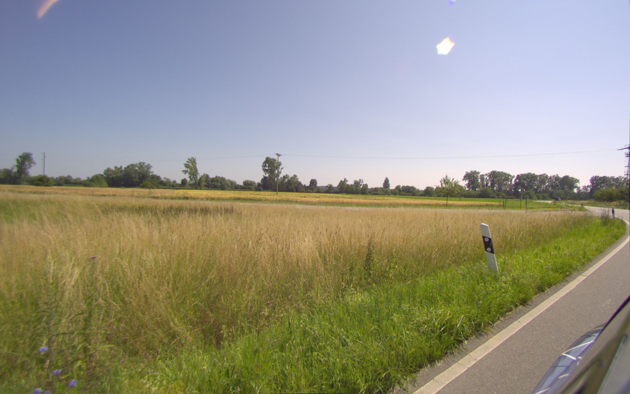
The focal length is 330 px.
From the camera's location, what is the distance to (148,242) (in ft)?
15.0

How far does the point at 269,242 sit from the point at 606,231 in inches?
552

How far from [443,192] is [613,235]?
33.2 metres

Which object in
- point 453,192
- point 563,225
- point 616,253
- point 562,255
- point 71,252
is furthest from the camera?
point 453,192

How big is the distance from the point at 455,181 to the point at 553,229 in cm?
3178

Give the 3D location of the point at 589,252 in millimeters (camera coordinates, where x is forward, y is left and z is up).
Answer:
(7990, -6846, -1408)

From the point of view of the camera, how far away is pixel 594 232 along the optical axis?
1250 centimetres

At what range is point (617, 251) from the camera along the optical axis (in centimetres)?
922

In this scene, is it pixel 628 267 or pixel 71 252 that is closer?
pixel 71 252

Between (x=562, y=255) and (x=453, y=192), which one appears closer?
(x=562, y=255)

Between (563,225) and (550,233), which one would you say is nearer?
(550,233)

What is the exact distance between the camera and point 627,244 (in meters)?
10.6

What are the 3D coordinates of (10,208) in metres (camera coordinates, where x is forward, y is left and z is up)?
(16.30, 15.04, -0.76)

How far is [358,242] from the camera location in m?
7.11

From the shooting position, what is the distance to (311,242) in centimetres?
708

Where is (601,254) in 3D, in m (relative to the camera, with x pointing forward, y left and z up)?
(8.57, -7.65, -1.55)

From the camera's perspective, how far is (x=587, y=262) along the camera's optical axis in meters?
7.49

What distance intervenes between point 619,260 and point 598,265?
1.28 m

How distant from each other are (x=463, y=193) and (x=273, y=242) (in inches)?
1666

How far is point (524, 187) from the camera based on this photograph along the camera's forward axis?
5390 centimetres

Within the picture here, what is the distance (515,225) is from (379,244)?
5.74 meters

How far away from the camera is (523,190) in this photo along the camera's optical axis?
53961mm

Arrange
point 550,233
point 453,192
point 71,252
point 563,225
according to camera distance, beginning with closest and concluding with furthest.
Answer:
point 71,252 → point 550,233 → point 563,225 → point 453,192
